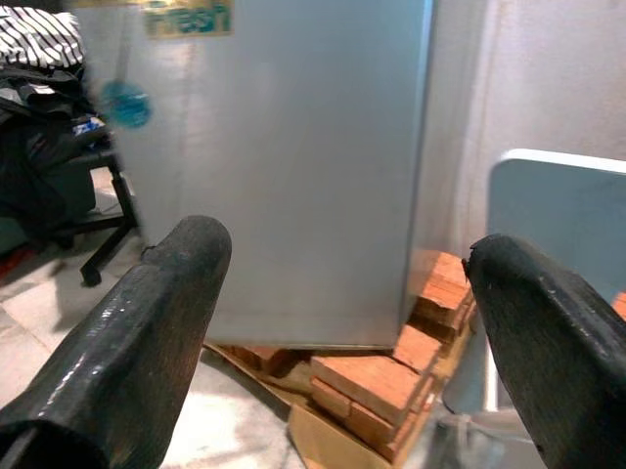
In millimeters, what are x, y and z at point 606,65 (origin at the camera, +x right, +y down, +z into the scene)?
(509, -284, 681)

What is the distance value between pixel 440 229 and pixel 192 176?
21.45 inches

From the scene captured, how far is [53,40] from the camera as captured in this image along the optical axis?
3.600 ft

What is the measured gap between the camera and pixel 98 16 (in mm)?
468

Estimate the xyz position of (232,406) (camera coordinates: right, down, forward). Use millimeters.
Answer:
(-176, 392, 875)

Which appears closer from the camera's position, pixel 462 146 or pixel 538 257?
pixel 538 257

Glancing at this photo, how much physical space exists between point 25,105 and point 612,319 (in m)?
1.241

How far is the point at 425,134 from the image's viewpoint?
1.653ft

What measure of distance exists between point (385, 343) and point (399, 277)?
0.176m

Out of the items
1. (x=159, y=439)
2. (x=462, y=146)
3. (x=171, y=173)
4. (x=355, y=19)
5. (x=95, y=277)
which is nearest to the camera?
(x=159, y=439)

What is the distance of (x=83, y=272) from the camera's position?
1.194 m

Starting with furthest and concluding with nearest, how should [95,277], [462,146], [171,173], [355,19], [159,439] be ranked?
1. [95,277]
2. [462,146]
3. [171,173]
4. [355,19]
5. [159,439]

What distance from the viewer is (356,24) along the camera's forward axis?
427mm

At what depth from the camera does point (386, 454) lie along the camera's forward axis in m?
0.735

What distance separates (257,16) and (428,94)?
0.709ft

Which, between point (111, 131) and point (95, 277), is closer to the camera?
point (111, 131)

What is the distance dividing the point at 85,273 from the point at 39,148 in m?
0.390

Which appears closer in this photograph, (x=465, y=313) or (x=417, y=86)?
(x=417, y=86)

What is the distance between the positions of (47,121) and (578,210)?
3.812 feet

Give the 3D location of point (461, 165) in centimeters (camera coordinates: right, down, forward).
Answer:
(34.1, -14.8, 90.3)

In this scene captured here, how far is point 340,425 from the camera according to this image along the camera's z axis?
0.788m

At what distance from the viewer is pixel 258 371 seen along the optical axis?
3.016 ft

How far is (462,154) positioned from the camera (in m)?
0.888
